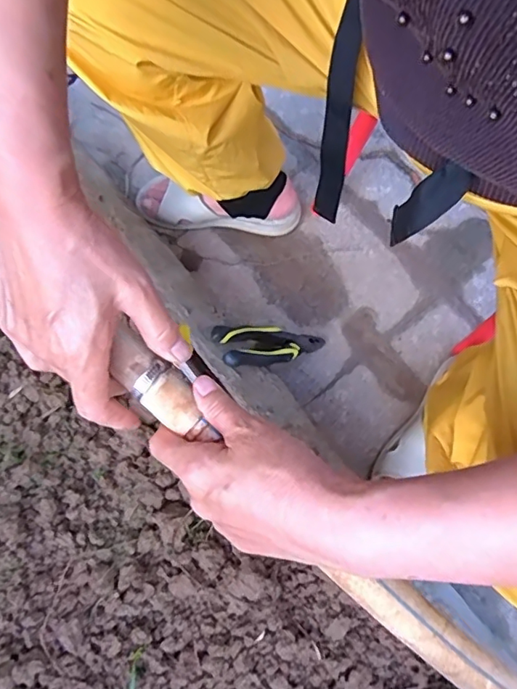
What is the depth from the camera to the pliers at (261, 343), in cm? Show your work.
Edges: (212, 340), (325, 340)
Physical size parallel to the image plane: about 14.5 cm
Size in the image = 325 - 212 = 113 px
Focal length: about 520 px
Distance from the camera = focal length * physical size / size in the image = 520 * 14.5 / 113 = 66.7 cm
